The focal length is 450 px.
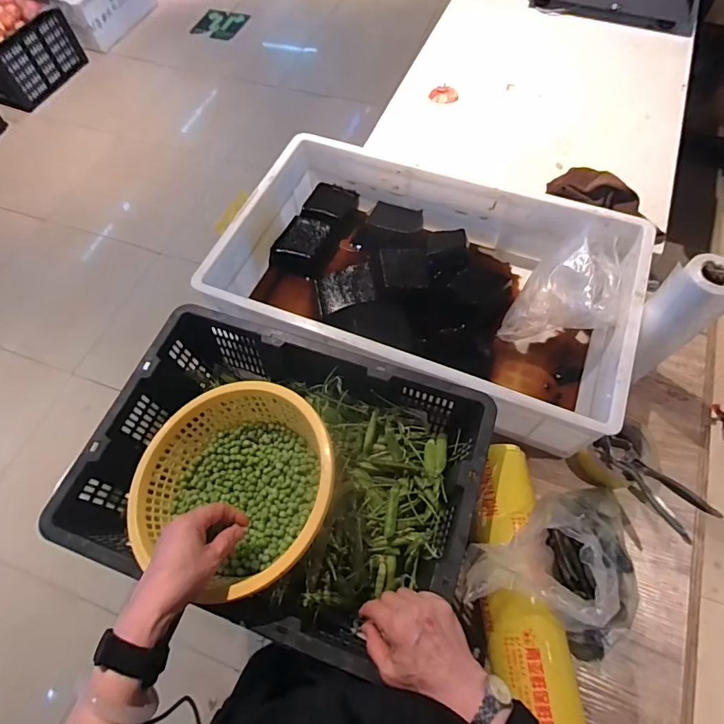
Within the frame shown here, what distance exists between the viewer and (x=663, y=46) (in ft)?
3.41

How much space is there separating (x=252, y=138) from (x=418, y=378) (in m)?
2.10

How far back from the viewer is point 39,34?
6.452 ft

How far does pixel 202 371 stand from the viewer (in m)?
0.74

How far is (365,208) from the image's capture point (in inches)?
37.02

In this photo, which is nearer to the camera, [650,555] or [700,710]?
[650,555]

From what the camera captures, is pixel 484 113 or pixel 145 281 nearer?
pixel 484 113

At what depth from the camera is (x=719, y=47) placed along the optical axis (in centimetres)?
172.5

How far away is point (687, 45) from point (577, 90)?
0.31m

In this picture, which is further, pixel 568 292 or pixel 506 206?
pixel 506 206

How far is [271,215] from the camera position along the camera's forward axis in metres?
0.83

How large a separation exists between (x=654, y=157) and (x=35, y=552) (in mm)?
1945

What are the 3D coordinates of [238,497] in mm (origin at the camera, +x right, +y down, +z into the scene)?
(-158, 174, 579)

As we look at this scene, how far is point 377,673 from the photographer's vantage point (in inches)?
17.76

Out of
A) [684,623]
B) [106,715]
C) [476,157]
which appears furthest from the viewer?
[476,157]

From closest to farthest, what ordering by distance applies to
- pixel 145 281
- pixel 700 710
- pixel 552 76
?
pixel 552 76
pixel 700 710
pixel 145 281

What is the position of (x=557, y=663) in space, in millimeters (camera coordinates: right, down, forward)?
(222, 342, 514)

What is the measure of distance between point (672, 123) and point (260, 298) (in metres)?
0.91

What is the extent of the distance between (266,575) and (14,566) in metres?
1.41

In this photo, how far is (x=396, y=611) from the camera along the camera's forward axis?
45.4cm

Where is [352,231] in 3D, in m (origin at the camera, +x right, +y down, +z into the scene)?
(-0.019, -0.268, 0.931)

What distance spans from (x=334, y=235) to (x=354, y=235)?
0.06 metres

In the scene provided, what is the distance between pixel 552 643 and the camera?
52.2 cm
